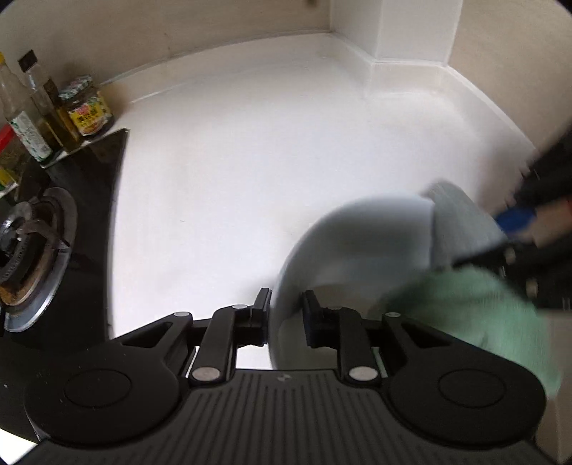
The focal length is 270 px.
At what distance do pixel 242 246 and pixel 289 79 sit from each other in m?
0.297

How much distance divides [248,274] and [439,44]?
43.1 cm

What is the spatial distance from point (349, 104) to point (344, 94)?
0.097 feet

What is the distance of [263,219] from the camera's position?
246 mm

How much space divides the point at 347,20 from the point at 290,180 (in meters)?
0.304

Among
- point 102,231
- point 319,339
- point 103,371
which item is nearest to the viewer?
point 103,371

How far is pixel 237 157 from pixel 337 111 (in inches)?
5.99

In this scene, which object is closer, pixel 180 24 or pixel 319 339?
pixel 319 339

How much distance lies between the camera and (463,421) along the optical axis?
36mm

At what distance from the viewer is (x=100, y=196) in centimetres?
26.4

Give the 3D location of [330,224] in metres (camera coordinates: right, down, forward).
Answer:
(0.025, -0.005, 0.153)

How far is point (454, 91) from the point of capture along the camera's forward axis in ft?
1.045

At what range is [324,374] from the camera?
60mm

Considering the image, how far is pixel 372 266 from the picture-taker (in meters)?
0.177

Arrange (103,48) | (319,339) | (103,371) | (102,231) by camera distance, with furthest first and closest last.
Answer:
(103,48)
(102,231)
(319,339)
(103,371)

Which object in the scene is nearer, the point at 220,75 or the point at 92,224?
the point at 92,224

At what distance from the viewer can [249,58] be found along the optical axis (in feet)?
1.268

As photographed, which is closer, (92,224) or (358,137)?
(92,224)

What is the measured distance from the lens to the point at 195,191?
0.869 ft

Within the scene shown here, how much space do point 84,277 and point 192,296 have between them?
0.127 metres

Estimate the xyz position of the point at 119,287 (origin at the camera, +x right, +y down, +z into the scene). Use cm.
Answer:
(-15.6, 5.1, 21.2)

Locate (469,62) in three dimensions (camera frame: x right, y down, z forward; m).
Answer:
(0.280, -0.262, 0.271)

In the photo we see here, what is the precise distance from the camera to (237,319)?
0.099 meters
